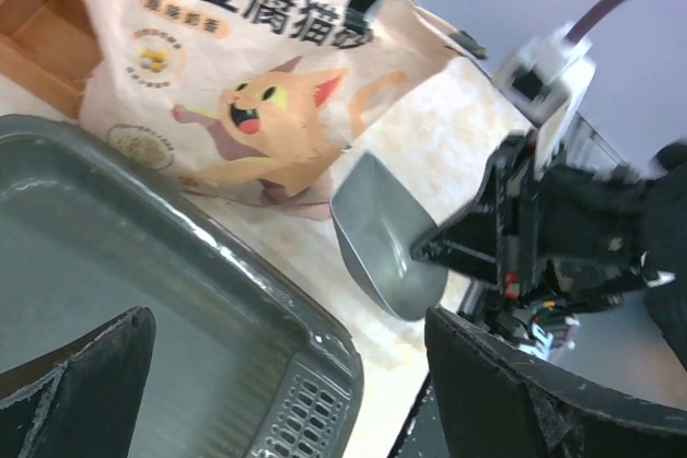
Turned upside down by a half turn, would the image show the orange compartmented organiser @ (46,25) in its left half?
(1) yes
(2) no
2
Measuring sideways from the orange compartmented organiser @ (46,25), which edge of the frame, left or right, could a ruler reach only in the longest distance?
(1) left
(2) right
2
